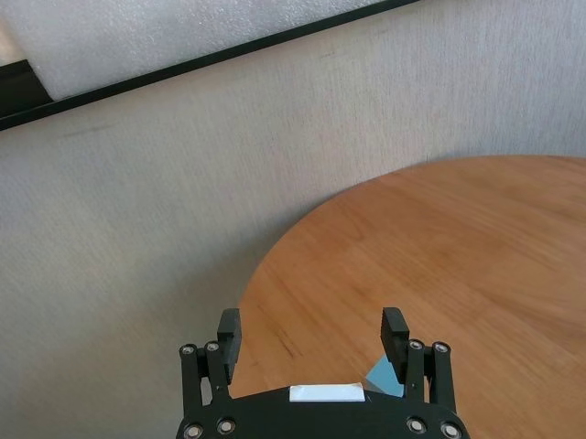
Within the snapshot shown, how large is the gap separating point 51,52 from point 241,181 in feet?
0.868

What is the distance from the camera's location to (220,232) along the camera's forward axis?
1.859 feet

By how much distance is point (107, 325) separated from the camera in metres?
0.609

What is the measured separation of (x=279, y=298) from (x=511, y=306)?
9.49 inches

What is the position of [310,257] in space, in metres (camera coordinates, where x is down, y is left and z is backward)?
(0.045, -0.029, -0.472)

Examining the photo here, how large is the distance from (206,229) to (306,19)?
0.320 metres

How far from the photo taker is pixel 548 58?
1.781 ft

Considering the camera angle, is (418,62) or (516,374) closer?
(516,374)

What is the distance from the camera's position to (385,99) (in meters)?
0.515

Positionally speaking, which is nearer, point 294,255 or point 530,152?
point 294,255

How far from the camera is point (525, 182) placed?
0.485 metres

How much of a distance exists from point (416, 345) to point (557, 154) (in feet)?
2.291

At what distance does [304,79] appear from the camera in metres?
0.470

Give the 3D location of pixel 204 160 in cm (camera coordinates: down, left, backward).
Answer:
(-8.7, 11.6, -49.7)

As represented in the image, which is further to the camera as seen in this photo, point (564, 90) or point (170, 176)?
point (564, 90)

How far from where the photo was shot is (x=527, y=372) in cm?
29.5

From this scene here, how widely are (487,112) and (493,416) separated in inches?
18.45

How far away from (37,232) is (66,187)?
0.083 meters

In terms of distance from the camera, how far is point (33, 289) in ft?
1.759

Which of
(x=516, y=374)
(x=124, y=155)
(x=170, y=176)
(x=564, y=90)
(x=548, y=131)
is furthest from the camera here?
(x=548, y=131)

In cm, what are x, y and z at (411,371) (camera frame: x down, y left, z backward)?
(5.4, -4.5, -13.0)

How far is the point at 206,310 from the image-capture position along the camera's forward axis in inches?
25.46

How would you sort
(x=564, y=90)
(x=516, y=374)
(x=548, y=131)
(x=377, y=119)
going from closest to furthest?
(x=516, y=374)
(x=377, y=119)
(x=564, y=90)
(x=548, y=131)
